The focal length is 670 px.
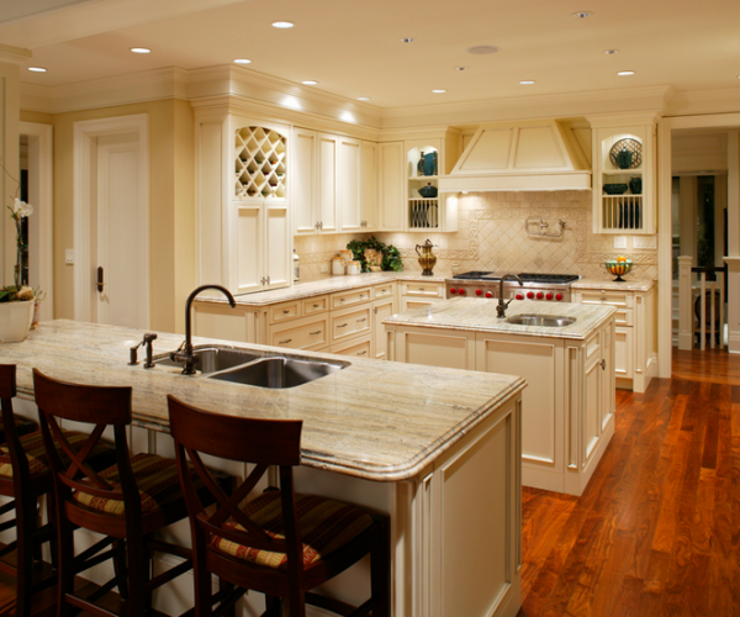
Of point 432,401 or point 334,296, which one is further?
point 334,296

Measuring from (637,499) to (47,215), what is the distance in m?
4.96

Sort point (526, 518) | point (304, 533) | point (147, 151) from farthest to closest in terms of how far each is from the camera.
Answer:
1. point (147, 151)
2. point (526, 518)
3. point (304, 533)

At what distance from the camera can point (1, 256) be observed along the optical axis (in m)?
3.72

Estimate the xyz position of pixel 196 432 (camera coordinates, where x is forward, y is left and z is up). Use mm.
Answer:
(1721, 446, -319)

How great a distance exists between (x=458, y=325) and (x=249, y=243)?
215 cm

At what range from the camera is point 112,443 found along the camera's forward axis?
2635mm

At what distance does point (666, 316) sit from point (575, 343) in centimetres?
318

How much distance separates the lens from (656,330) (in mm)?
6309

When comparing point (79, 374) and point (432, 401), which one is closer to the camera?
point (432, 401)

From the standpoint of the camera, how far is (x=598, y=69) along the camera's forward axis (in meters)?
5.04

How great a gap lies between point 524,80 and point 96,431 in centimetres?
462

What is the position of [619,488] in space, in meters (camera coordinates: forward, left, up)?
(3.74, -1.40, -1.00)

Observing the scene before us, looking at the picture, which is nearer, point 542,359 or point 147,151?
point 542,359

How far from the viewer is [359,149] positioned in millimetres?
6801

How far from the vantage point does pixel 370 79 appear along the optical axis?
5336 mm

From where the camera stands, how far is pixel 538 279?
631 centimetres

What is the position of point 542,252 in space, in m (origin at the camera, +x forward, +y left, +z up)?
(6.79, -1.75, 0.57)

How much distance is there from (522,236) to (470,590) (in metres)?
5.16

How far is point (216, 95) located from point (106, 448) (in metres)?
3.23

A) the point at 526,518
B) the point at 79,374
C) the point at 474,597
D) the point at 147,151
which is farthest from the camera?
the point at 147,151

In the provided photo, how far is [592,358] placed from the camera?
12.7 feet

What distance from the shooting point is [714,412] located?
515 cm
